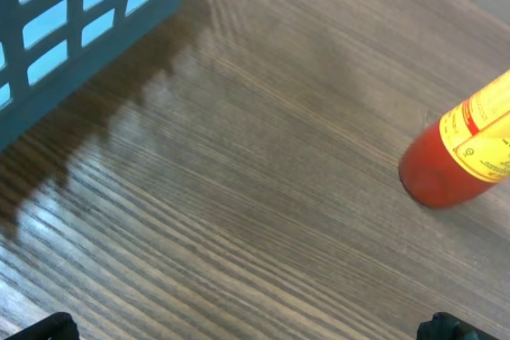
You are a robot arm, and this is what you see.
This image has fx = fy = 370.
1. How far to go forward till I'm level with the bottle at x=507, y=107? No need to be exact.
Around 0.14 meters.
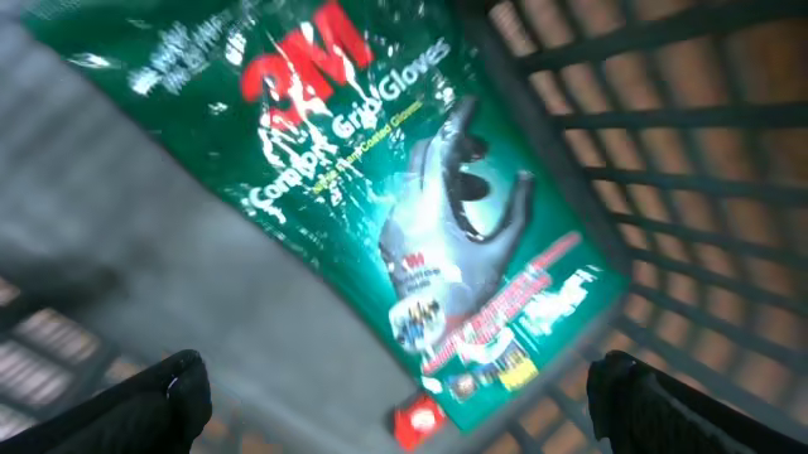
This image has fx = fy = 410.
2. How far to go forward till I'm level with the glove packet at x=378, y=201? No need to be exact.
Around 0.13 meters.
